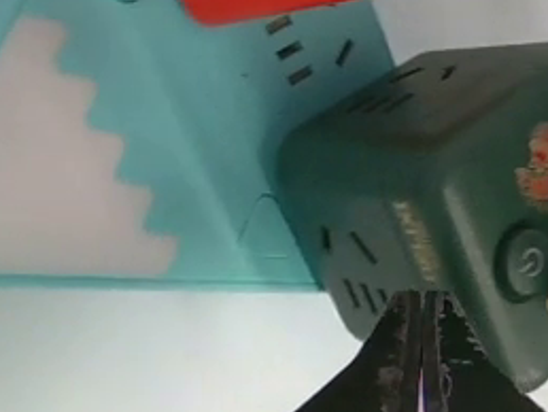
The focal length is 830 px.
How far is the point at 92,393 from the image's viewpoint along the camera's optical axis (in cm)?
22.5

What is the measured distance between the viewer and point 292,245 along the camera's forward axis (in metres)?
0.197

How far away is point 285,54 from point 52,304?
3.40 inches

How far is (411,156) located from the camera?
0.148 m

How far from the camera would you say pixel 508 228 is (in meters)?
0.149

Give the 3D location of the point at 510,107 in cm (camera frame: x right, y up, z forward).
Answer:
(4.4, 1.8, 15.0)

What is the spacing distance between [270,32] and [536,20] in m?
0.114

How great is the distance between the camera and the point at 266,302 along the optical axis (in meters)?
0.240

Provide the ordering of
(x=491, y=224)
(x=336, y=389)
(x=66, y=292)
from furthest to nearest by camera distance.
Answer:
1. (x=66, y=292)
2. (x=491, y=224)
3. (x=336, y=389)

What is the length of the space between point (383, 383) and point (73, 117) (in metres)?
0.101

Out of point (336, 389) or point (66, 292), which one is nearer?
point (336, 389)

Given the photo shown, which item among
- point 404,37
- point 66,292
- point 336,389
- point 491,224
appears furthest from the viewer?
point 404,37

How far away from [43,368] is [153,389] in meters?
0.029

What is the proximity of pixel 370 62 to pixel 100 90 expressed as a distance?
6.2 cm

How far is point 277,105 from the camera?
0.191 metres

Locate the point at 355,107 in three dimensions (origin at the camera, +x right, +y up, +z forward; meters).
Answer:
(0.018, 0.022, 0.184)

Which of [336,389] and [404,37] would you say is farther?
[404,37]

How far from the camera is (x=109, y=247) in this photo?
7.14 inches

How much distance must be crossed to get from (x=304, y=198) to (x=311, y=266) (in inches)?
0.82

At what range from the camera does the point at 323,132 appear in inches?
7.01

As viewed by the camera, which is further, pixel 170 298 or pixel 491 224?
pixel 170 298

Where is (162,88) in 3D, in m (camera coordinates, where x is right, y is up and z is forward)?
(-0.023, 0.025, 0.182)

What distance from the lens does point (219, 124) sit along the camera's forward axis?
0.187m
